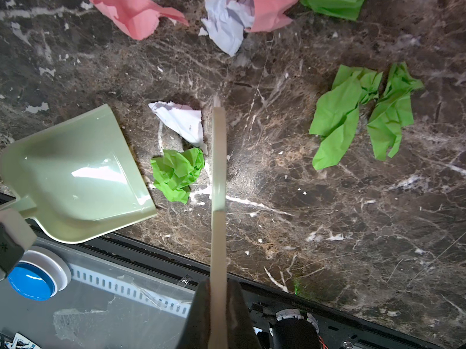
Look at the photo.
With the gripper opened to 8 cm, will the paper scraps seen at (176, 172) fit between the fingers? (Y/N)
Y

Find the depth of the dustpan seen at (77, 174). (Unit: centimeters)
23.8 cm

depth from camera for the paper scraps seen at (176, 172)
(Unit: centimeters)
20.8 cm

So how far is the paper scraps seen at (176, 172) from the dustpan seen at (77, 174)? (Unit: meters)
0.127 m

